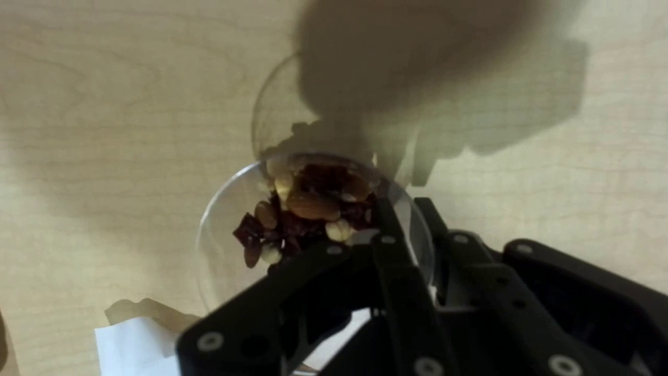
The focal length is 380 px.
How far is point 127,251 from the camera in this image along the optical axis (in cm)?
22.3

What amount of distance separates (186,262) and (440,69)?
17.5 cm

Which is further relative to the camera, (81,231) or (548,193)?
(81,231)

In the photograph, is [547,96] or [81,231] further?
[81,231]

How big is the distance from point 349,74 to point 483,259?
117 mm

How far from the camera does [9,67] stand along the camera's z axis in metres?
0.205

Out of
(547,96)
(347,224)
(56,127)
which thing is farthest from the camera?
(56,127)

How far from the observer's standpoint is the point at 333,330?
0.120 metres

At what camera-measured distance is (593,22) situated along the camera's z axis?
0.590 ft

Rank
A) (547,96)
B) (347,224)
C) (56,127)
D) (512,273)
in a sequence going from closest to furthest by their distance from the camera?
1. (512,273)
2. (347,224)
3. (547,96)
4. (56,127)

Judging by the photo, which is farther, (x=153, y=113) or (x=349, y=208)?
(x=153, y=113)

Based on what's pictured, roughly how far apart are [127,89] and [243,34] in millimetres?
70

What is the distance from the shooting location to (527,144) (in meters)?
0.194

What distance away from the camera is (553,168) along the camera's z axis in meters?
0.195

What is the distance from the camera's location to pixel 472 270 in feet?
0.340

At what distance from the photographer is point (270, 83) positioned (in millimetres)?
197

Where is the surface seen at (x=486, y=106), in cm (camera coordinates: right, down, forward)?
(7.5, -4.1, 19.1)

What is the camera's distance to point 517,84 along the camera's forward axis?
0.618 feet

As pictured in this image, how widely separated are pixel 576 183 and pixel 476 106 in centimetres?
6.5

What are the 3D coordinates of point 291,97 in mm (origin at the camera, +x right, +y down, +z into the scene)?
(-23, -47, 198)

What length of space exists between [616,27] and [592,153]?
5.9 cm

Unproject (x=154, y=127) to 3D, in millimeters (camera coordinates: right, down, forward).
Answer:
(-98, -33, 206)

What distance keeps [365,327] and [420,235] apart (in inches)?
2.89
